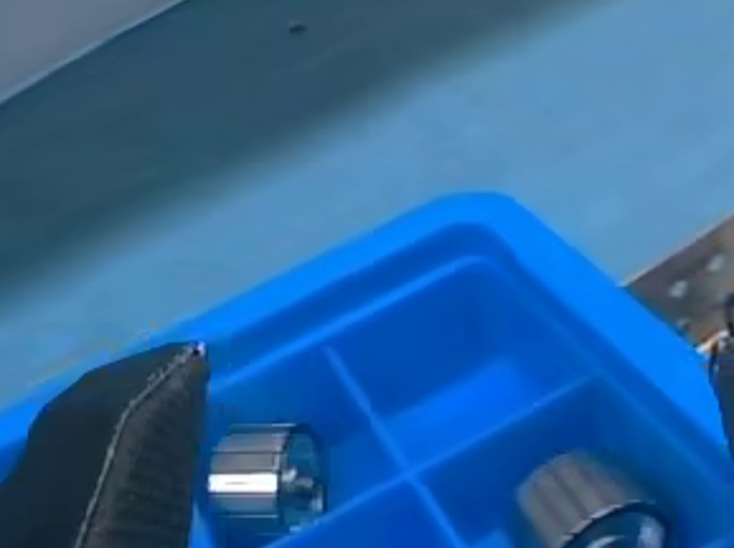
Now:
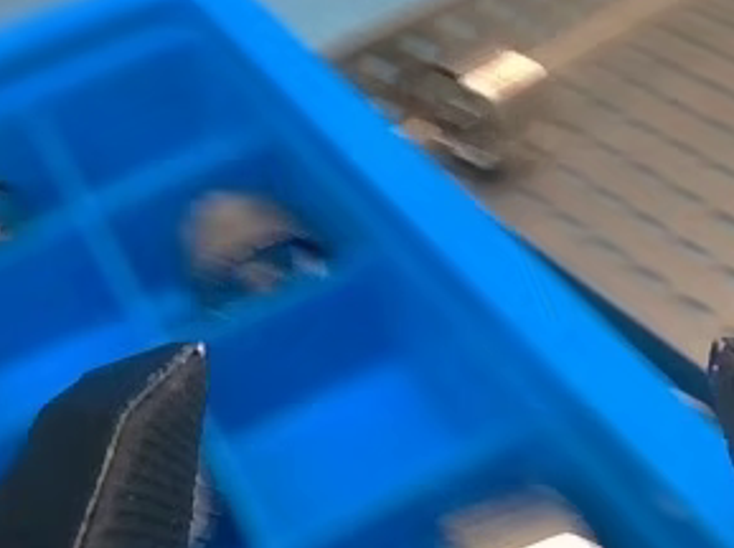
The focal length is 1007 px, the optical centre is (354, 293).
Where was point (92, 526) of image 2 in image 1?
on the gripper
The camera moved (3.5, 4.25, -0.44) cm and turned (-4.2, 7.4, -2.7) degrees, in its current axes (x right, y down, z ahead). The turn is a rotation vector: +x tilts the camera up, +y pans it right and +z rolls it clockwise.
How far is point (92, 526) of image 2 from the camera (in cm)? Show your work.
In image 1: it moves with the camera, so can't triangulate
Estimated depth ~ 7.0 cm
